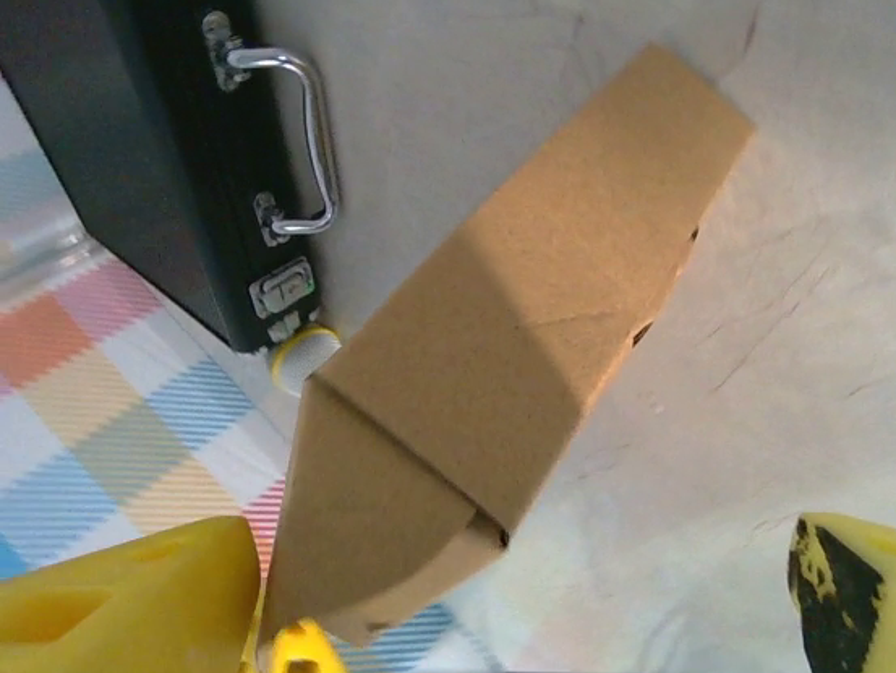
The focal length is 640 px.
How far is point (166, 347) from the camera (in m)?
0.769
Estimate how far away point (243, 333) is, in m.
0.385
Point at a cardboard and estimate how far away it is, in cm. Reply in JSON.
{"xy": [433, 430], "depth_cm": 10.3}
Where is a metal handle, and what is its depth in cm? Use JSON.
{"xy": [238, 57], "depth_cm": 28.0}
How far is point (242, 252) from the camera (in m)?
0.352
